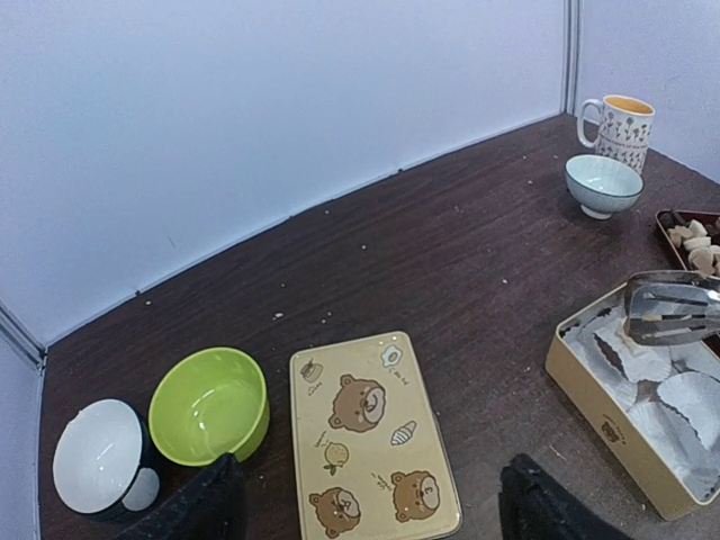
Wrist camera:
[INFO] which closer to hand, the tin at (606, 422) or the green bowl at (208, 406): tin
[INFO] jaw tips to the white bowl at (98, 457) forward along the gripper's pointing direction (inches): 4.4
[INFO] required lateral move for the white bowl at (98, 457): left
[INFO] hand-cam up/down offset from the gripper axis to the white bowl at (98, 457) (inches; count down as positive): +7.0
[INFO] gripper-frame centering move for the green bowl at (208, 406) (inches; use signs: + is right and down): [-6.1, +6.1]
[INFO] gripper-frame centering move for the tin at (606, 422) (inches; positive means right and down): [+7.1, +4.4]
